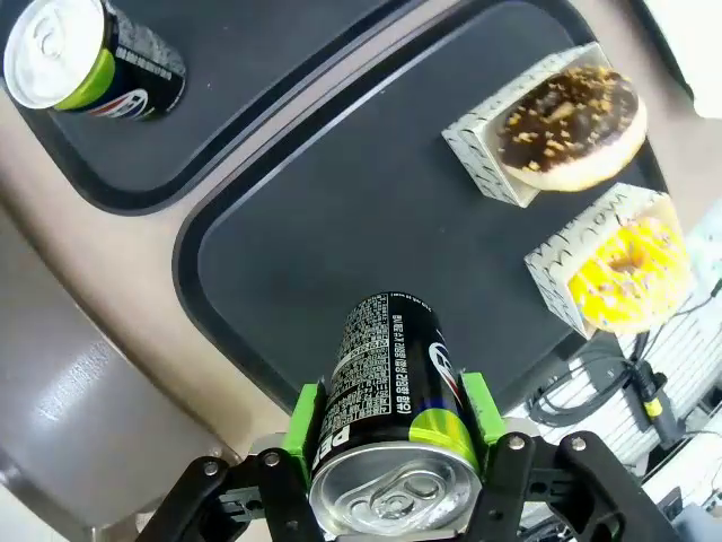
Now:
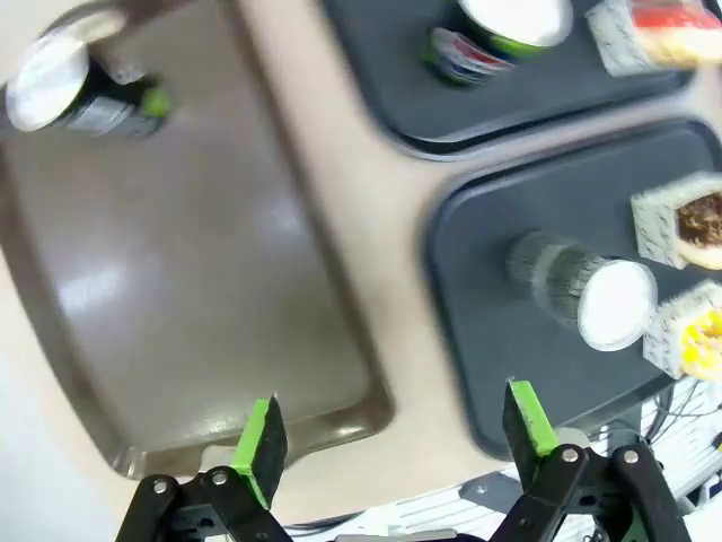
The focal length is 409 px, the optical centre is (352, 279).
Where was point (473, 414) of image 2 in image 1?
hidden
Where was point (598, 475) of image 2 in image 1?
on the gripper
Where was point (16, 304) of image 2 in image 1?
out of view
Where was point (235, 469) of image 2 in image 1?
on the gripper
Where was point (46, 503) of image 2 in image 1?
out of view
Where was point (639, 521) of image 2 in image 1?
on the gripper
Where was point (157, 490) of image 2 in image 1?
on the gripper
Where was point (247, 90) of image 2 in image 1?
out of view
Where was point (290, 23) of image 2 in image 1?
out of view
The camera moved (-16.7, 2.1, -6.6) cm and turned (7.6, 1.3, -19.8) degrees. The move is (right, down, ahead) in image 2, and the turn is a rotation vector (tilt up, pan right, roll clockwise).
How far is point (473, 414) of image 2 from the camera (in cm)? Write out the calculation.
Same point in image 1: hidden, so can't triangulate
Depth by eye: about 35.2 cm
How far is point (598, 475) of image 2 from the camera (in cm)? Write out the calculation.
Same point in image 1: it moves with the camera, so can't triangulate
Depth by eye: about 7.1 cm
